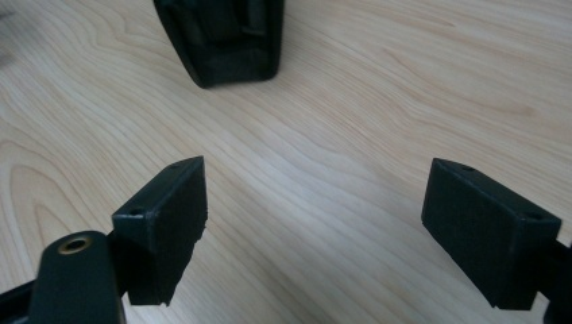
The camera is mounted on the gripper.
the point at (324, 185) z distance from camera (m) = 0.150
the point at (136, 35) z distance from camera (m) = 0.250
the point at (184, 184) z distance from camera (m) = 0.081
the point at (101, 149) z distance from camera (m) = 0.177
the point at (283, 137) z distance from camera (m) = 0.170
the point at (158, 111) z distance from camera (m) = 0.192
